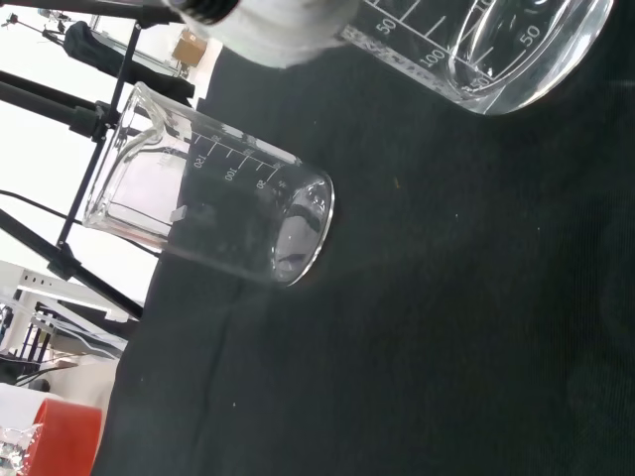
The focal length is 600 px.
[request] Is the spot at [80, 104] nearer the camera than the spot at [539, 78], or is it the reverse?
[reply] spot at [539, 78]
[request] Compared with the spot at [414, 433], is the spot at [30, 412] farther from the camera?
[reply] Yes.
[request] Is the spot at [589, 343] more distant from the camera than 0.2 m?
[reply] No.
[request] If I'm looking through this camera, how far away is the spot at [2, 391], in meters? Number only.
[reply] 0.728
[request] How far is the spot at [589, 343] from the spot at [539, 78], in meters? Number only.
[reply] 0.080
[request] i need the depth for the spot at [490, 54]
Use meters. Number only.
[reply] 0.171
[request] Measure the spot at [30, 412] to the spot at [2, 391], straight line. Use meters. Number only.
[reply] 0.051
